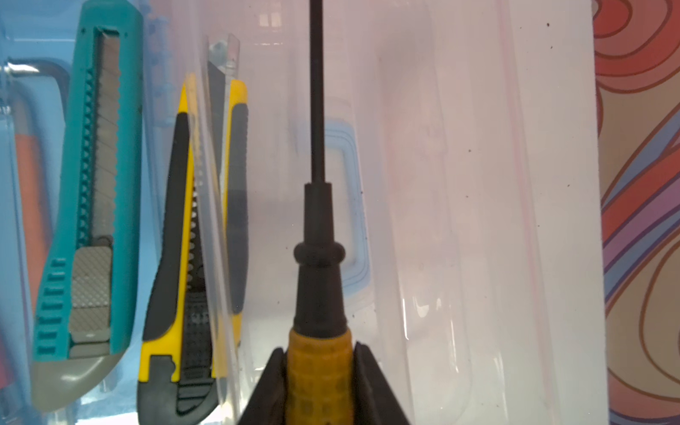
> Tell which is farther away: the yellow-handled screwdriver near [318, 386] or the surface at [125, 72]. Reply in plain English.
Between the surface at [125, 72] and the yellow-handled screwdriver near [318, 386], the one that lies farther from the camera is the surface at [125, 72].
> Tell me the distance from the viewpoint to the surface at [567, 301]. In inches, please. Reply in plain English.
Relative to the camera, the surface at [567, 301] sits at a depth of 12.1 in.
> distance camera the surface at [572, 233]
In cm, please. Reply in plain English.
The camera is separated from the surface at [572, 233] by 31.0 cm.
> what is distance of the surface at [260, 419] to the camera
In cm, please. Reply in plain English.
Seen from the camera, the surface at [260, 419] lies at a depth of 6.5 cm.
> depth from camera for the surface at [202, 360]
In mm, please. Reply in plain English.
The surface at [202, 360] lies at roughly 117 mm from the camera.
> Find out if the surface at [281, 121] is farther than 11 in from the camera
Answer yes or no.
No.
